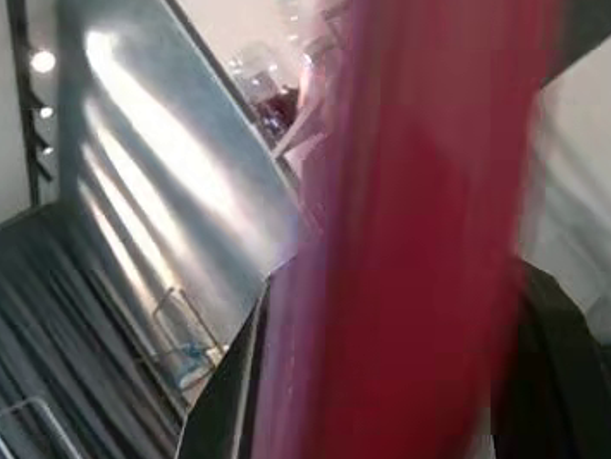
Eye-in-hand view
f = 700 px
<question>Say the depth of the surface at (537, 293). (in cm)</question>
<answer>8.6 cm</answer>
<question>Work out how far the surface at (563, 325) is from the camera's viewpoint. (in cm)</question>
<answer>8.2 cm</answer>
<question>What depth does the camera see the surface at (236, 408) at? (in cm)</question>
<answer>7.8 cm</answer>
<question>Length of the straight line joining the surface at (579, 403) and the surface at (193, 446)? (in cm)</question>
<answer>4.1 cm</answer>
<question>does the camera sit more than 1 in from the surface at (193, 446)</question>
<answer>Yes</answer>
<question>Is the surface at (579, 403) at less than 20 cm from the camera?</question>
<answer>Yes</answer>
